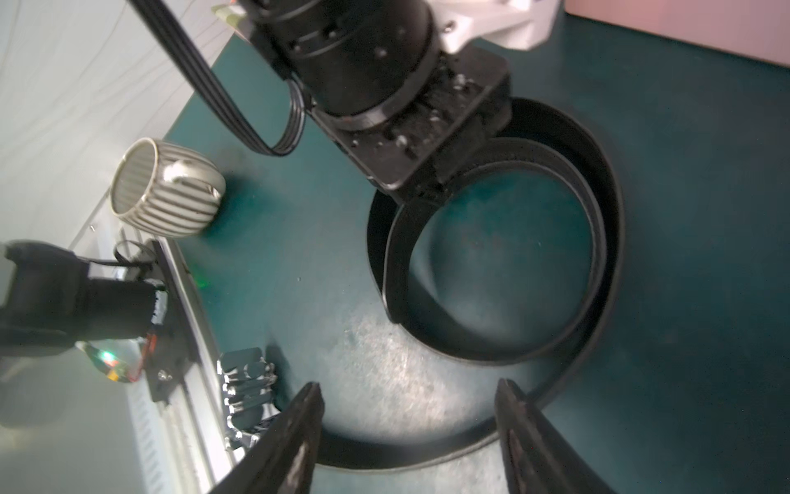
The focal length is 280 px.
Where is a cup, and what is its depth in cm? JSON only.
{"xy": [168, 184], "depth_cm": 29.5}
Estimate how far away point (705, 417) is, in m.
0.141
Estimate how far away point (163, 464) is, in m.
0.281
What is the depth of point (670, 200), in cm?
16.8
